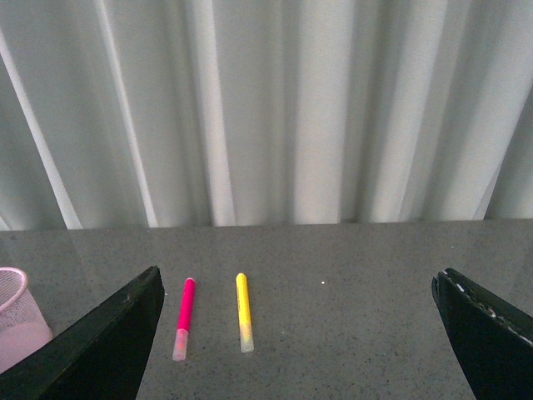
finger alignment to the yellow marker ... 42 mm left, 285 mm down
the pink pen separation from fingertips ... 387 mm
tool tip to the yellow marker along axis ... 258 mm
